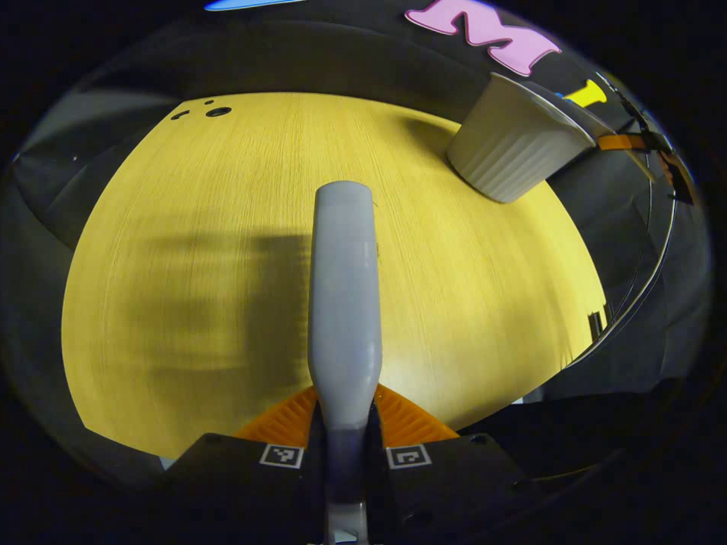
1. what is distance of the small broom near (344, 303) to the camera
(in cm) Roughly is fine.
11
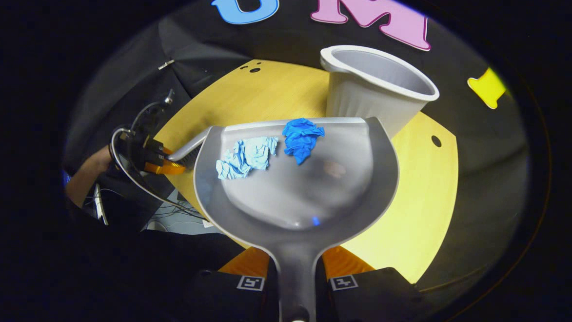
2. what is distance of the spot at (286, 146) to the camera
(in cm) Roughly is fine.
16
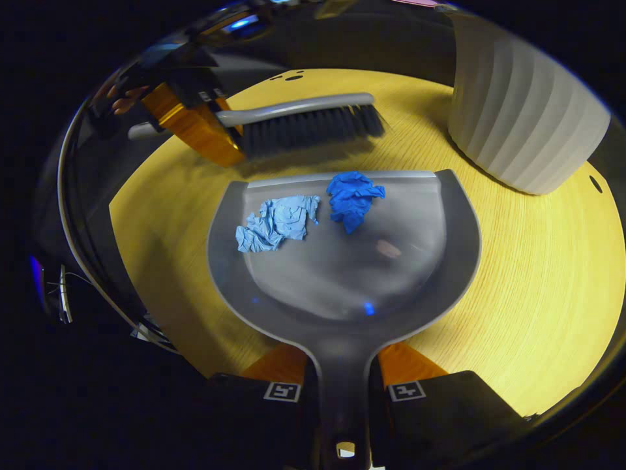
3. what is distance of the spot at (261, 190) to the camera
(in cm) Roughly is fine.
18
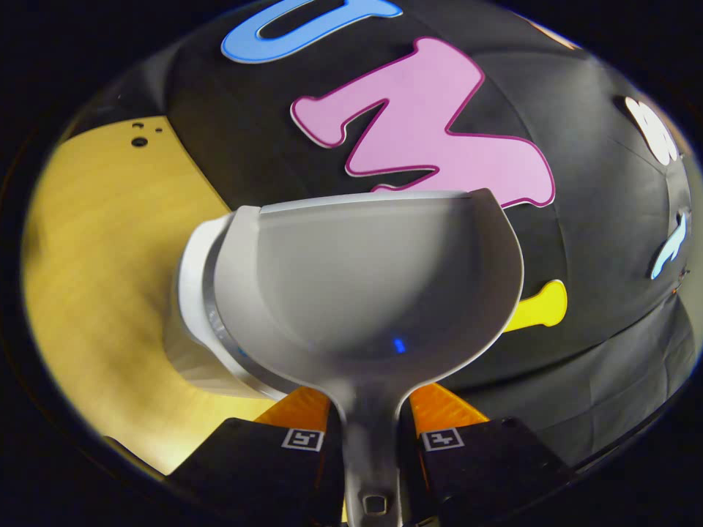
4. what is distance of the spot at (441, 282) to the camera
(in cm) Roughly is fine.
15
